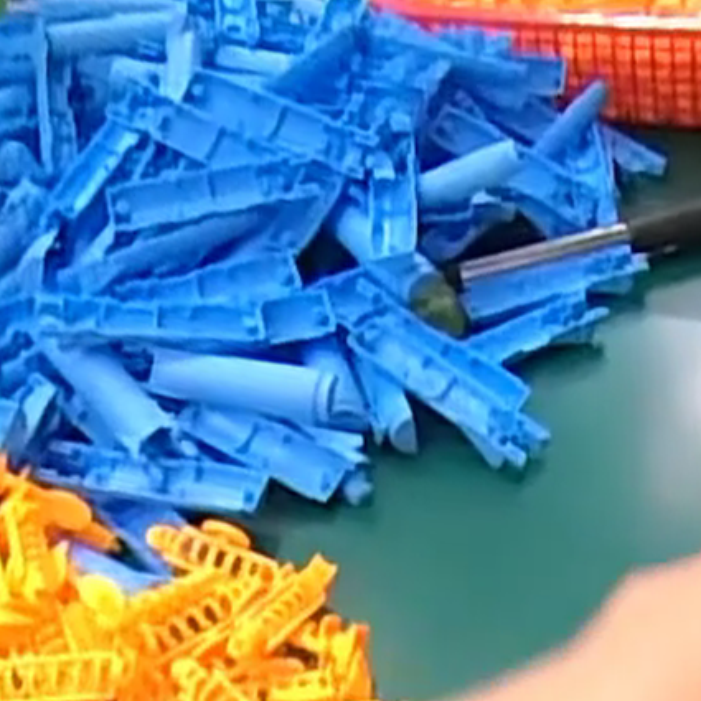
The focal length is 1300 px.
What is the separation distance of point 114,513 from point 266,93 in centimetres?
17.5

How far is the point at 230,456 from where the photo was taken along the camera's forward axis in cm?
45.0

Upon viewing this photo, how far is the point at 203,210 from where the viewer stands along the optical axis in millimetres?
493

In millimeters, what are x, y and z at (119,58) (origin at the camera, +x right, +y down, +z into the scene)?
(-99, -126, 563)

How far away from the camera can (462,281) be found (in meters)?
0.530

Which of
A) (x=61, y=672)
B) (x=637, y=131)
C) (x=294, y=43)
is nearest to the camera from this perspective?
(x=61, y=672)

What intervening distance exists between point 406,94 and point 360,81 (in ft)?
0.080

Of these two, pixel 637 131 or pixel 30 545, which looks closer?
pixel 30 545

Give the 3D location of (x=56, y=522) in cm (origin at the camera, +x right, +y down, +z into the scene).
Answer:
(-9.3, 5.4, 42.7)

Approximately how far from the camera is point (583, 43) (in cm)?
62.2

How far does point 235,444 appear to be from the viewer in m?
0.456

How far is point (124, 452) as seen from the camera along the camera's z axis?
448 mm

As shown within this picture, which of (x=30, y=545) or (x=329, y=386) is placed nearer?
(x=30, y=545)

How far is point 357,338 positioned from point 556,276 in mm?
107

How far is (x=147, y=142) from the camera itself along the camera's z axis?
1.694 ft

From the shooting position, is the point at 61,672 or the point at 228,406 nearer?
the point at 61,672

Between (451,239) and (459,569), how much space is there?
0.483ft

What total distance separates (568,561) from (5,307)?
22.3 centimetres

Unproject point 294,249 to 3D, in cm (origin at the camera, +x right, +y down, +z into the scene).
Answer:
(-2.1, -3.9, 50.1)

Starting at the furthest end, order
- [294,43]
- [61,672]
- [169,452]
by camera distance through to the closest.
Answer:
[294,43] > [169,452] > [61,672]

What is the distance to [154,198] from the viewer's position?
19.35 inches

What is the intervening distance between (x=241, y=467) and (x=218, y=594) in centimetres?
6.1

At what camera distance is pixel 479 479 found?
1.492 ft
